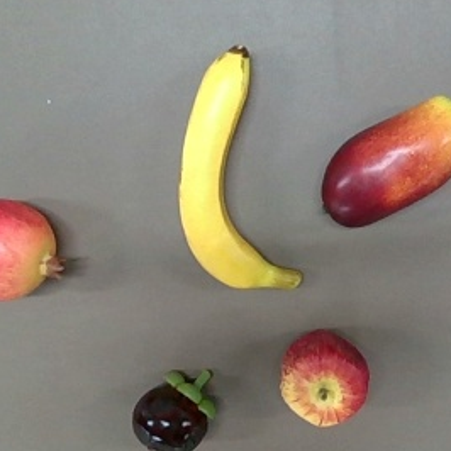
Do you know how wide the apple seen at (326, 373) is? Reply in plain English.
Answer:
It's about 2.9 inches across.
If I drew a straight line from the apple seen at (326, 373) to the banana seen at (221, 248), how long would it be? Reply in plain English.
Answer:
It's about 5.0 inches.
